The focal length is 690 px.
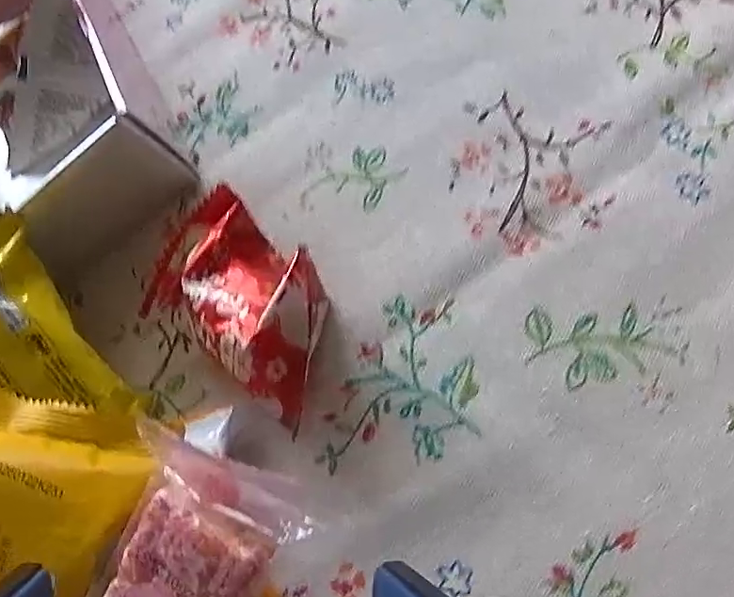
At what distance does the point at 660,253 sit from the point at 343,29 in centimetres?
13.7

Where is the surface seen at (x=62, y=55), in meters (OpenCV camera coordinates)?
(-0.109, -0.096, 0.237)

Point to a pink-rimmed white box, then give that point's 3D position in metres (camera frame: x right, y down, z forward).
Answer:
[65, 187], at (-0.095, -0.038, 0.210)

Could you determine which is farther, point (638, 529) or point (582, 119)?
point (582, 119)

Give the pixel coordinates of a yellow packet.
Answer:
(37,517)

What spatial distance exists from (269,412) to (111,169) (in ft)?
0.308

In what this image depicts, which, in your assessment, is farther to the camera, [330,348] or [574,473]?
[330,348]

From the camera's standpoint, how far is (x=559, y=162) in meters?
0.200

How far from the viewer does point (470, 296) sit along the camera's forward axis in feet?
0.638

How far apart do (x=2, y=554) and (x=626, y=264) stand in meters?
0.184

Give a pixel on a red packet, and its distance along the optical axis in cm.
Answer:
(253, 310), 18.1 cm

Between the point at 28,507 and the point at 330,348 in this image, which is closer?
the point at 28,507

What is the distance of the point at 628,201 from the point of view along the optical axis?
0.620 ft

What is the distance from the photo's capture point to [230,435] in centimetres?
20.1

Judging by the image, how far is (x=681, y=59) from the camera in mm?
198

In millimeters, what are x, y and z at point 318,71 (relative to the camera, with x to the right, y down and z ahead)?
(-14, -82, 242)

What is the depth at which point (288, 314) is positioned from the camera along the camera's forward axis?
0.178 m

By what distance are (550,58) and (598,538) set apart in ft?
0.472

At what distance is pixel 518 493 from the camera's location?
171 mm

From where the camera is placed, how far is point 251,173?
236 mm
